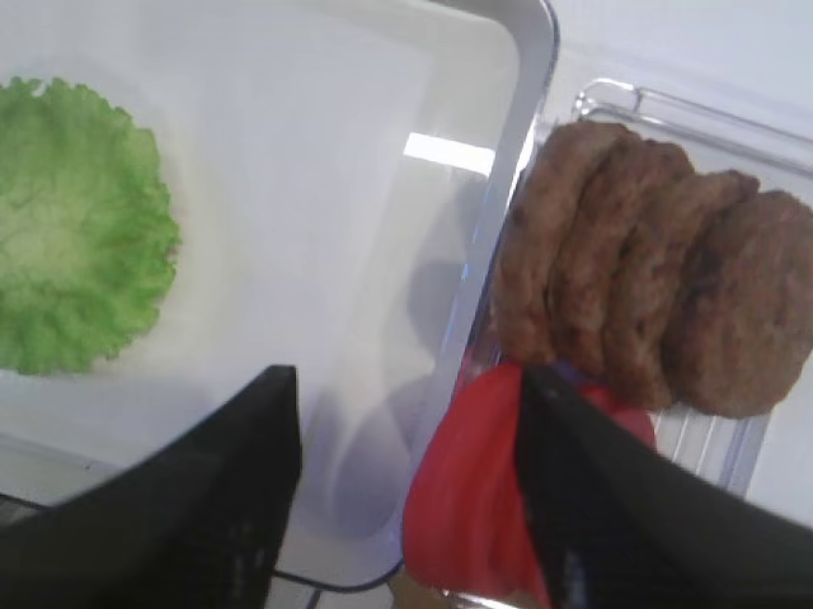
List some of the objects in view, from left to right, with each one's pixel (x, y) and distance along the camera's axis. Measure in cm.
- green lettuce leaf: [89, 235], 24.5 cm
- red tomato slice: [465, 527], 19.8 cm
- brown burger patty: [541, 215], 18.2 cm
- brown burger patty: [611, 203], 18.9 cm
- brown burger patty: [645, 284], 19.4 cm
- clear plastic container: [724, 452], 26.5 cm
- brown burger patty: [738, 338], 21.4 cm

